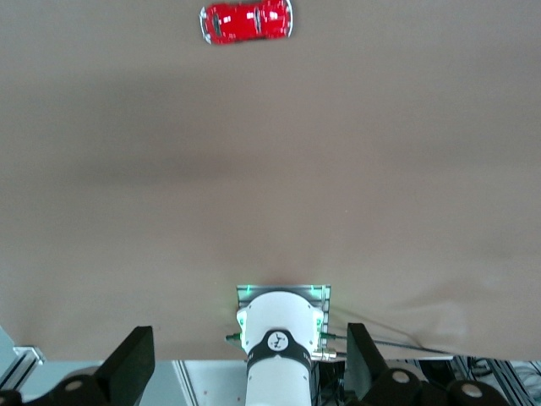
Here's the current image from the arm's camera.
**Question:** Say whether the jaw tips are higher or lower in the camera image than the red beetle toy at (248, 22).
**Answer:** lower

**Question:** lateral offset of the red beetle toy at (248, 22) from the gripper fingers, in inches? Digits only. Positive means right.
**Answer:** -0.8

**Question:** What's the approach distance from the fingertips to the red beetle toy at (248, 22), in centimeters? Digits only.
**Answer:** 26.7

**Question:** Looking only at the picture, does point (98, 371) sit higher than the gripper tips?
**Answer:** no

